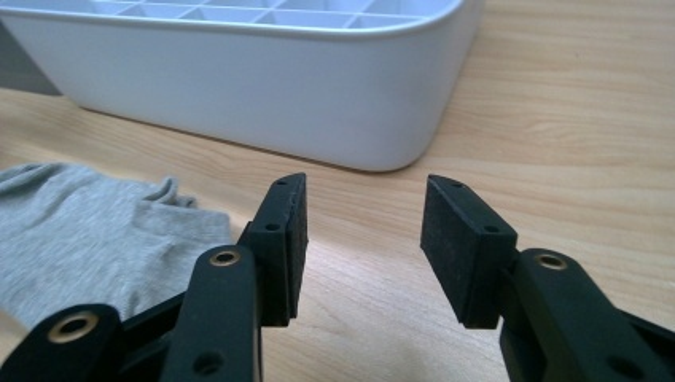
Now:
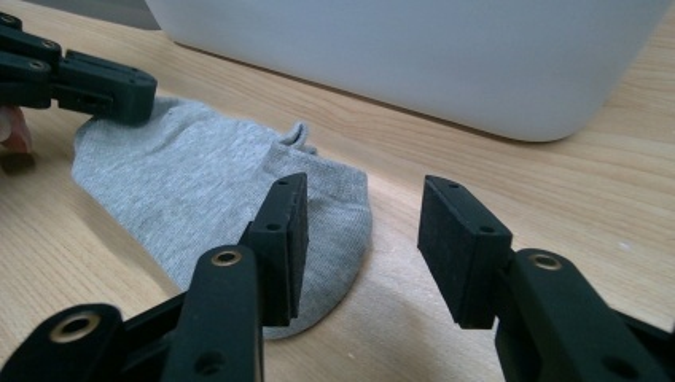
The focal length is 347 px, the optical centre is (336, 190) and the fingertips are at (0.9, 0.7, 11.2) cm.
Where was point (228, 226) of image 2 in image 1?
[95, 283]
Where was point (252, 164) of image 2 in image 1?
[128, 221]
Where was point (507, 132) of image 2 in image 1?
[362, 165]
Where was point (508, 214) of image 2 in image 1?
[355, 238]
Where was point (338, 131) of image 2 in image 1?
[219, 178]
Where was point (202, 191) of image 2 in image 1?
[79, 254]
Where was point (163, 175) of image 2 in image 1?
[38, 246]
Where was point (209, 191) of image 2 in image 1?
[85, 253]
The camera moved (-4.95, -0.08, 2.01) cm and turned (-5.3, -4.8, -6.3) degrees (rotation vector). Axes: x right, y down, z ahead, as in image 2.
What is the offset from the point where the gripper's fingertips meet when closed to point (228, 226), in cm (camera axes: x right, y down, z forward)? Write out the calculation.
In image 1: (95, 283)
Lens distortion: small
Corrected for the turn = (95, 283) rotated by (5.3, 4.8, 6.3) degrees = (133, 222)
Shift in x = 133 - 228 = -95 px
Pixels from centre = 133 - 336 = -203 px
Depth = (focal length * move right - pixels from centre * move ahead) / shift = (347 * (-4.95) - (-203) * 2.01) / (-95) = (-1717.65 - (-408.03)) / (-95) = -1309.62 / (-95) = 13.8 cm
Right of the camera = (x - centre x) * depth / focal length = (228 - 336) * 13.8 / 347 = -4.3 cm
Down from the camera = (y - centre y) * depth / focal length = (226 - 190) * 13.8 / 347 = 1.4 cm
From the fingertips = (right, down, depth) - fingertips = (-4.3, 1.4, 13.8) - (0.9, 0.7, 11.2) = (-5.2, 0.7, 2.6) cm
Between the fingers? no
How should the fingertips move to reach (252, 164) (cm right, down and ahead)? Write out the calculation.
In image 1: (128, 221)
Lens distortion: small
Corrected for the turn = (128, 221) rotated by (5.3, 4.8, 6.3) degrees = (166, 168)
Shift in x = 166 - 252 = -86 px
Pixels from centre = 166 - 336 = -170 px
Depth = (focal length * move right - pixels from centre * move ahead) / shift = (347 * (-4.95) - (-170) * 2.01) / (-86) = (-1717.65 - (-341.7)) / (-86) = -1375.95 / (-86) = 16.0 cm
Right of the camera = (x - centre x) * depth / focal length = (252 - 336) * 16.0 / 347 = -3.9 cm
Down from the camera = (y - centre y) * depth / focal length = (164 - 190) * 16.0 / 347 = -1.2 cm
From the fingertips = (right, down, depth) - fingertips = (-3.9, -1.2, 16.0) - (0.9, 0.7, 11.2) = (-4.8, -1.9, 4.8) cm
Between the fingers? no
